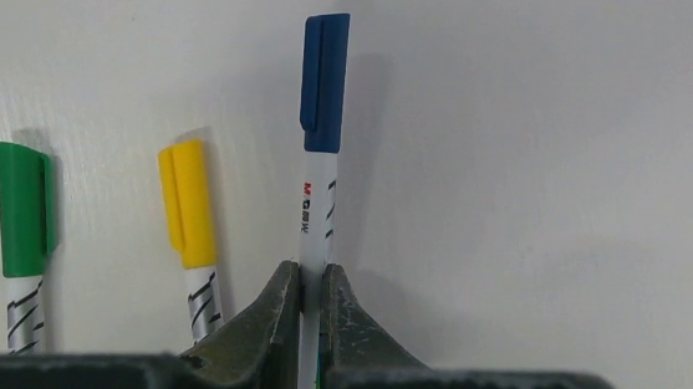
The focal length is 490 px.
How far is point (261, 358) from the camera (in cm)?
7.6
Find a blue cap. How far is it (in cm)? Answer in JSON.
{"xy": [325, 30], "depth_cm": 13.3}
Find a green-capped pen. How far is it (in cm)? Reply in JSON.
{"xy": [26, 192], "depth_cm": 14.8}
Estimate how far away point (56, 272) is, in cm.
15.5
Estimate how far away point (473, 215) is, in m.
0.171
